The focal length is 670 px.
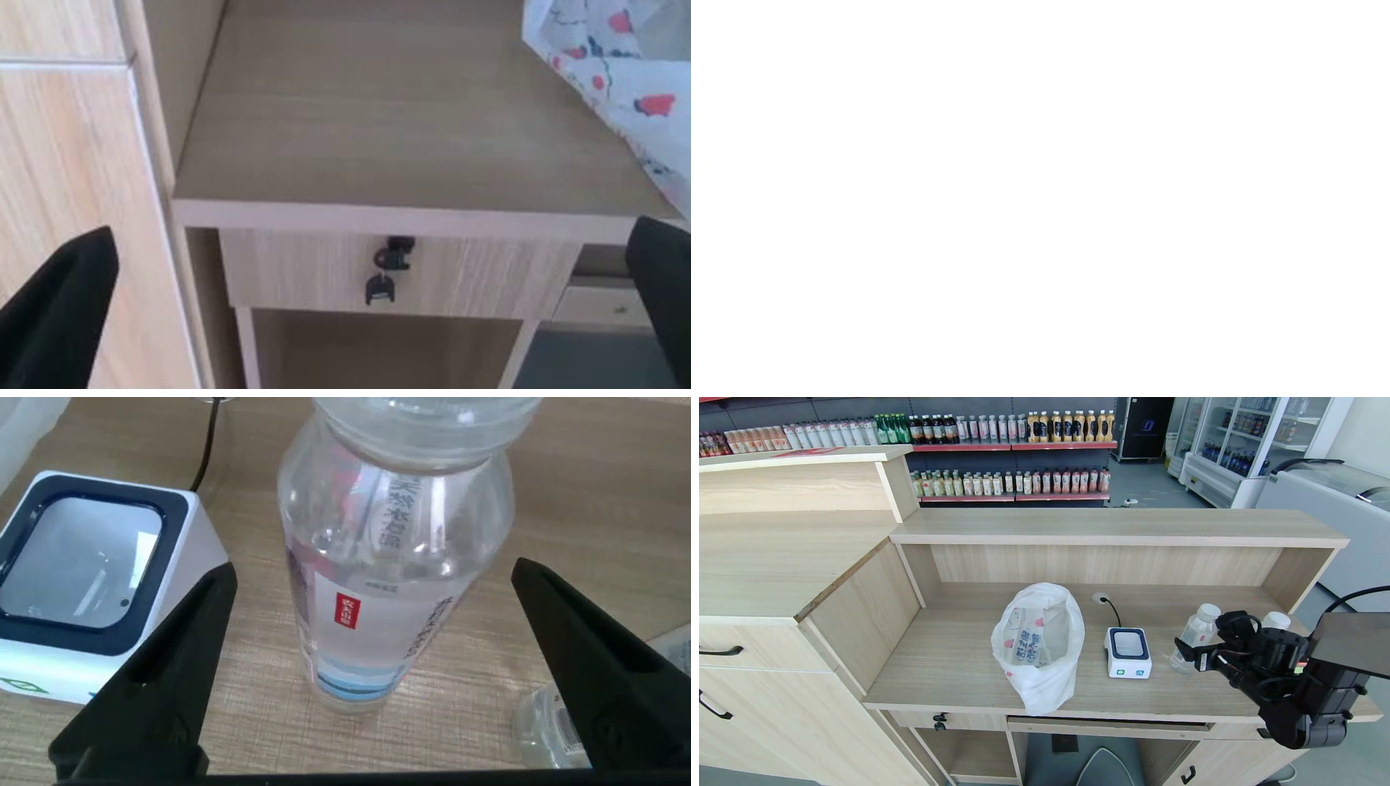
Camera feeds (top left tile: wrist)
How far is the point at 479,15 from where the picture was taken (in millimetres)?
694

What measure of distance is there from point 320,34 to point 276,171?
0.194m

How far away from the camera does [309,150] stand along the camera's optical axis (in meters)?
0.537

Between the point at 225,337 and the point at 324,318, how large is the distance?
0.415 metres

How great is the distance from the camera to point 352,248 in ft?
1.751

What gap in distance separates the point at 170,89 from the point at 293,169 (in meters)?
0.108

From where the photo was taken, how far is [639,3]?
0.692m

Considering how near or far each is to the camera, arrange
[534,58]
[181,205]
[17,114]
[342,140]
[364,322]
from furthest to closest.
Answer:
[364,322] → [534,58] → [342,140] → [181,205] → [17,114]

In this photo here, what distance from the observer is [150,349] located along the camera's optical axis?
61.3cm

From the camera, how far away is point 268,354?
2.515ft

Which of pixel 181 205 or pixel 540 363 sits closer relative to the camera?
pixel 181 205

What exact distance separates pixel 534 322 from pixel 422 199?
0.207 meters

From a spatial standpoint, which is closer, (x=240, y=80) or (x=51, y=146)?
(x=51, y=146)

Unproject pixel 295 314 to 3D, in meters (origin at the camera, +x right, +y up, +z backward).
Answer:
(-0.085, -0.201, -1.095)

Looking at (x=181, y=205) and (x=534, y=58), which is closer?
(x=181, y=205)

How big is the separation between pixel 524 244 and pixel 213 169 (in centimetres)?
25.0

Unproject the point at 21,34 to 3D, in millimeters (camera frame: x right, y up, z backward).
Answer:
(-194, 95, -403)

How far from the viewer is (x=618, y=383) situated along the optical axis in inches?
45.00

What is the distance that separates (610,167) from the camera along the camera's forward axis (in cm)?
54.1

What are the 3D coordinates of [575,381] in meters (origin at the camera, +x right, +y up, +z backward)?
(0.391, -0.322, -1.142)

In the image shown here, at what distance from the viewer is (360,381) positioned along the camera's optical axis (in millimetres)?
1018

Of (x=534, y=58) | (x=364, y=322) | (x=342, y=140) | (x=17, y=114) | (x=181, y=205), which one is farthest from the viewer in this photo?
(x=364, y=322)

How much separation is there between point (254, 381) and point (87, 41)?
16.59 inches
